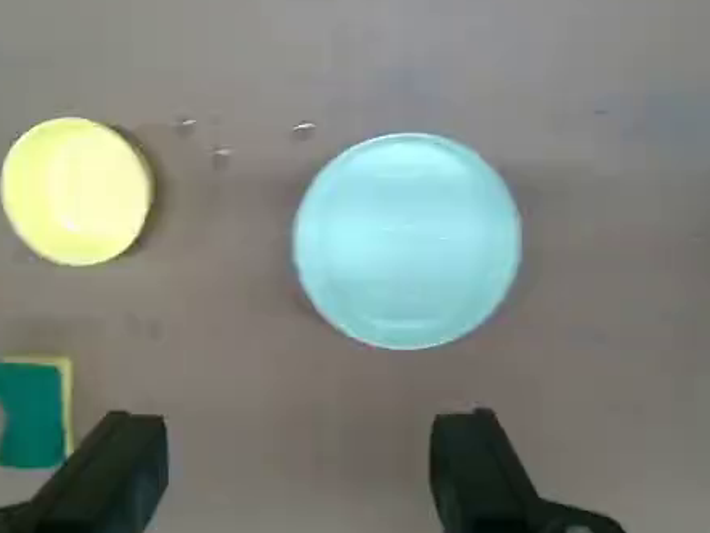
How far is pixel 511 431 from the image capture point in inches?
22.67

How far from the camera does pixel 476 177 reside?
507mm

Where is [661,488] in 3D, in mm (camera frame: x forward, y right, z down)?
(585, 281, 204)

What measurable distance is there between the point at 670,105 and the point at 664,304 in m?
0.17

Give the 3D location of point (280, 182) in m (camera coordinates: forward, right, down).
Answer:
(0.524, -0.064, -0.072)

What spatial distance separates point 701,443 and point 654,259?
18.1cm

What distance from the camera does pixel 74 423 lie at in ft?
1.95

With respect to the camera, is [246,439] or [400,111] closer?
[400,111]

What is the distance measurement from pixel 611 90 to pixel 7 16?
500 mm

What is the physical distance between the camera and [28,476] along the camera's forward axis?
2.001 ft

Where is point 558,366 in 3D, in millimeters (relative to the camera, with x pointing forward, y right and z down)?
(558, 179, 88)

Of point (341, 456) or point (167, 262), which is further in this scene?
point (341, 456)

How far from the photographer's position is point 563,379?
0.56 m

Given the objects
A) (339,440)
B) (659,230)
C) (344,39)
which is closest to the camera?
(344,39)

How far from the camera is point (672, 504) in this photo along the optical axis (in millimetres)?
590

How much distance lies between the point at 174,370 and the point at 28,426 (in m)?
0.15

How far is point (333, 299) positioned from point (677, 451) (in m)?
0.34

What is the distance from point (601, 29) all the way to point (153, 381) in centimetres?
49.0

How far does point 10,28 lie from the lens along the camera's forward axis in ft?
1.64

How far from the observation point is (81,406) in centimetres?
58.8

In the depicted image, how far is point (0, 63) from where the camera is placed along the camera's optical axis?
1.661 ft

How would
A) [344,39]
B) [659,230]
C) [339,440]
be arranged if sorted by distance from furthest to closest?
[339,440] → [659,230] → [344,39]

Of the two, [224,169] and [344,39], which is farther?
[224,169]
